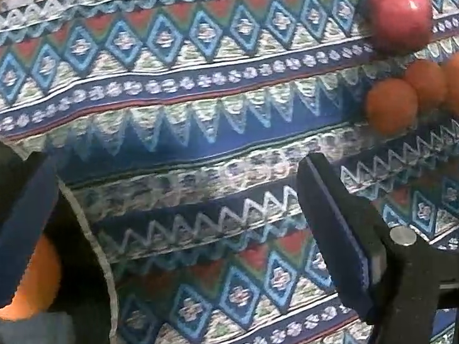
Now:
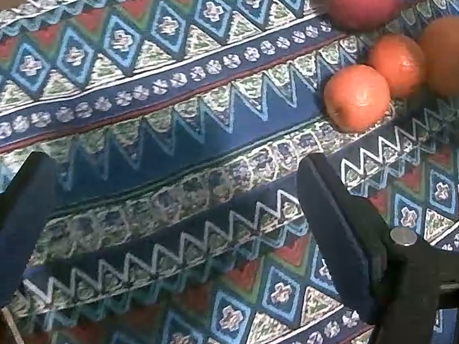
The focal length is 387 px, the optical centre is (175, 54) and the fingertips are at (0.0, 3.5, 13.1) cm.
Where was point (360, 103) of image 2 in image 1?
[396, 109]
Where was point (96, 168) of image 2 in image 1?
[177, 136]
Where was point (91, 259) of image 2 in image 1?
[160, 216]
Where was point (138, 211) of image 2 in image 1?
[211, 177]
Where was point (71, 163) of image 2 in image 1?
[156, 129]
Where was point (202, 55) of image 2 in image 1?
[270, 55]
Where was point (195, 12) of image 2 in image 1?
[267, 19]
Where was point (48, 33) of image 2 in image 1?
[142, 16]
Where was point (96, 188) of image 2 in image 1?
[175, 153]
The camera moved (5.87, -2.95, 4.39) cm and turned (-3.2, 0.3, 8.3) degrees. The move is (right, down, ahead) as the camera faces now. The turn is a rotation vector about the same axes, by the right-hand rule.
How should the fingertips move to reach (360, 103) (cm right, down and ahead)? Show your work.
Match in image 1: (396, 109)
Lens distortion: large, but it mostly cancels out here
Corrected for the turn = (396, 109) rotated by (3.2, -0.3, -8.3) degrees = (396, 55)
Disparity in y = 55 − 103 = -48 px
Pixels from centre = 55 − 54 = 1 px
Depth = (focal length × move down − pixels from centre × move ahead) / disparity = (387 × (-2.95) − 1 × 4.39) / (-48) = (-1141.65 − 4.39) / (-48) = -1146.04 / (-48) = 23.9 cm
Right of the camera ≈ 12.6 cm
Down from the camera ≈ 3.3 cm
From the fingertips = (right, down, depth) − fingertips = (12.6, 3.3, 23.9) − (0.0, 3.5, 13.1) = (12.6, -0.2, 10.8) cm
Is that point where the fingertips would close? no
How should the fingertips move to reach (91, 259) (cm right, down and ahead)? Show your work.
Match in image 1: (160, 216)
Lens distortion: too large to triangulate
Depth ≈ 20.4 cm
Right of the camera ≈ -5.0 cm
Down from the camera ≈ 12.3 cm
From the fingertips = (right, down, depth) − fingertips = (-5.0, 12.3, 20.4) − (0.0, 3.5, 13.1) = (-5.0, 8.8, 7.3) cm
Is that point where the fingertips would close? no
